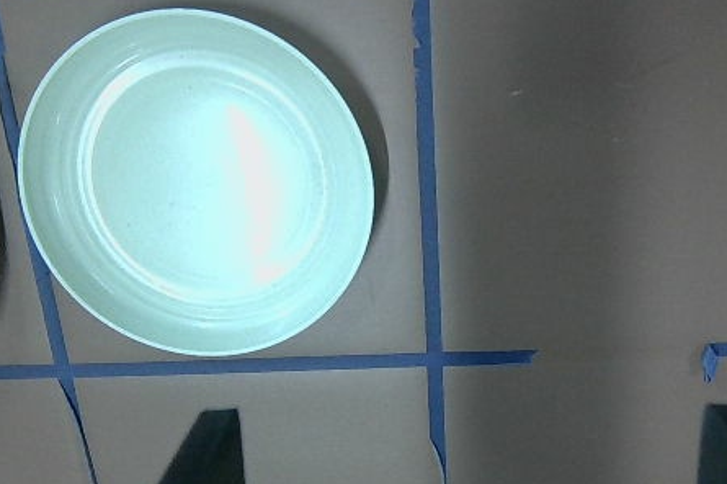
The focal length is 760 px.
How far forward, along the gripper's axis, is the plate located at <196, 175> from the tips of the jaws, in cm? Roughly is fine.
Approximately 29 centimetres.
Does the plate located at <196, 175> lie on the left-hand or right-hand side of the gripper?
My answer: left.
